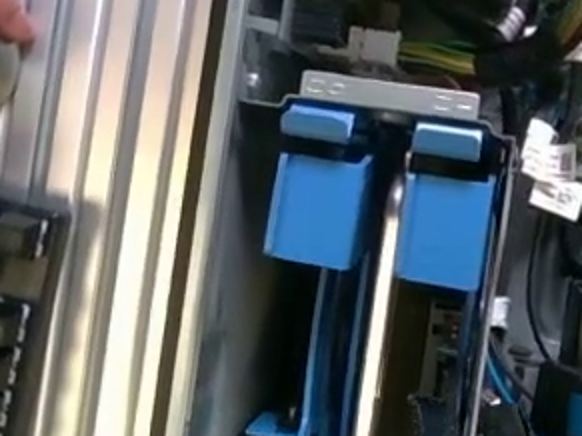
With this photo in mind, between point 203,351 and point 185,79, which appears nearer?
point 203,351

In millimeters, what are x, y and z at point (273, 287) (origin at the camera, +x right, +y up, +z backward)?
(-5, -21, -255)

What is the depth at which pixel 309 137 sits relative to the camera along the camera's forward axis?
7.66 inches

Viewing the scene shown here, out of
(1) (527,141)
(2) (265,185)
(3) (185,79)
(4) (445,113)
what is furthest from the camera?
(3) (185,79)

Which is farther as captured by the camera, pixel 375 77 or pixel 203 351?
pixel 375 77

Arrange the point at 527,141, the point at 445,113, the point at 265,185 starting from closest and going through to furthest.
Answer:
1. the point at 445,113
2. the point at 265,185
3. the point at 527,141

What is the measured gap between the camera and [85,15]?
14.85 inches

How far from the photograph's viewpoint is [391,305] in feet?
0.651

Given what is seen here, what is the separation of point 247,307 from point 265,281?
1.1 cm

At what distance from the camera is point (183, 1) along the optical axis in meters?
0.366

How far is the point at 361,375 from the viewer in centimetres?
20.5

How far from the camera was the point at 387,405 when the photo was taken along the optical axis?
0.200 m

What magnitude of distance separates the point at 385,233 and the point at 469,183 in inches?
1.02

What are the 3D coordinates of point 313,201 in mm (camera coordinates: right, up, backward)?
(6, 4, -195)

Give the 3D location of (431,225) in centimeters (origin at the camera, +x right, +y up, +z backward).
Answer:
(3.4, -0.2, -18.9)

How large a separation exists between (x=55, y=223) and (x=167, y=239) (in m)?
0.049

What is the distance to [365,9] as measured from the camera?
0.889 ft

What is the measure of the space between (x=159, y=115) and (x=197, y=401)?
19.7 centimetres

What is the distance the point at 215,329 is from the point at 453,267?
0.217 feet

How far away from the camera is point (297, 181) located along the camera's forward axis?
0.640 ft

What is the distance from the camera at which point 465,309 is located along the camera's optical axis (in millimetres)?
194

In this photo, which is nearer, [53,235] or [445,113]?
[445,113]

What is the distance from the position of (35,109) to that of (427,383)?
26.0cm
